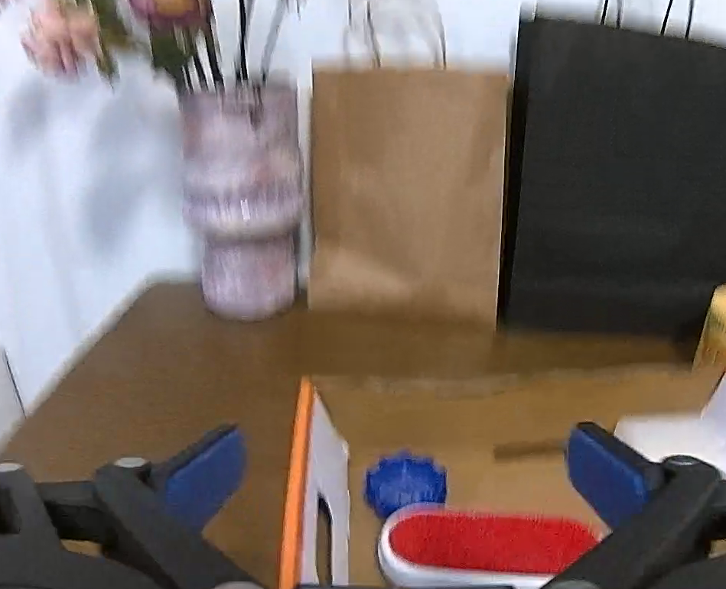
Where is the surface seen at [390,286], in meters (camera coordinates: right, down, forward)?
(0.029, -0.008, 0.602)

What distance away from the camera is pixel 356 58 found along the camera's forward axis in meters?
0.58

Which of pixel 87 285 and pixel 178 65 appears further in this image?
pixel 87 285

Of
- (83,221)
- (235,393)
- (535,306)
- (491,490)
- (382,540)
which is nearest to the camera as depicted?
(382,540)

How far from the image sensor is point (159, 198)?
2.238ft

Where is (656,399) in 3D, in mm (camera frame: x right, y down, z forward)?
(218, 79, 383)

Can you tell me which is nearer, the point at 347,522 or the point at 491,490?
the point at 347,522

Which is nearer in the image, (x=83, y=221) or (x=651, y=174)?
(x=651, y=174)

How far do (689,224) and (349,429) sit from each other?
1.275ft

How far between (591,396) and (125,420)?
366 mm

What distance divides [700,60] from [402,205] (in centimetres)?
33.5

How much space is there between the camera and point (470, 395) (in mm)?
379

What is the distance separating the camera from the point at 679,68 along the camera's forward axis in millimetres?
445

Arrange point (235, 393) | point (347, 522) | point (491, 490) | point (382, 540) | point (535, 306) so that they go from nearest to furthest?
point (382, 540)
point (347, 522)
point (491, 490)
point (235, 393)
point (535, 306)

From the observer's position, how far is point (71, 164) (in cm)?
67.8

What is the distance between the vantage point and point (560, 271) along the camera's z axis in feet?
1.78

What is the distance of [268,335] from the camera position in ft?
1.87

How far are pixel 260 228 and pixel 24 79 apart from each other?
1.408ft

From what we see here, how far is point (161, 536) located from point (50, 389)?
0.48 m

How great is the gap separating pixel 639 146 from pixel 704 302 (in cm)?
18.6

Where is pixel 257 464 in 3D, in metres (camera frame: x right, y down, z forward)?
(-0.078, 0.123, 0.399)

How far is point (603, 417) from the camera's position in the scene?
38.7 cm

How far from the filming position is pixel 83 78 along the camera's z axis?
2.056 feet
